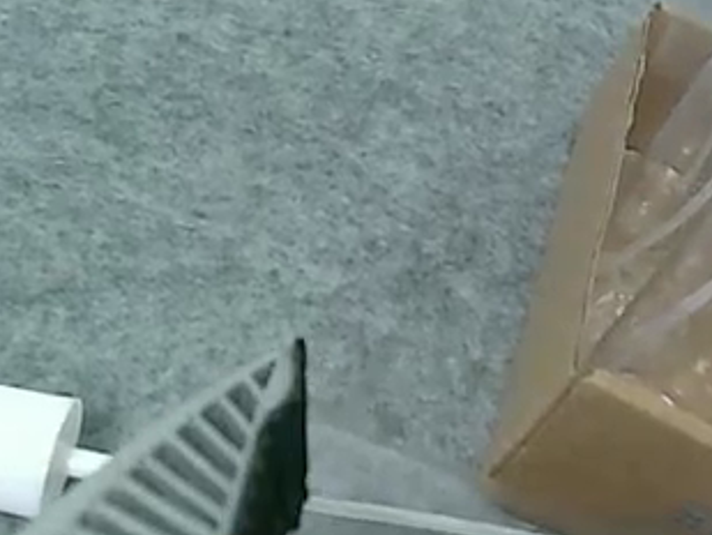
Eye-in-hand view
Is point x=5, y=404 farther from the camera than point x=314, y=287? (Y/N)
N
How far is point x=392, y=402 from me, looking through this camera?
about 8.6 inches
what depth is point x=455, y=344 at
about 9.0 inches
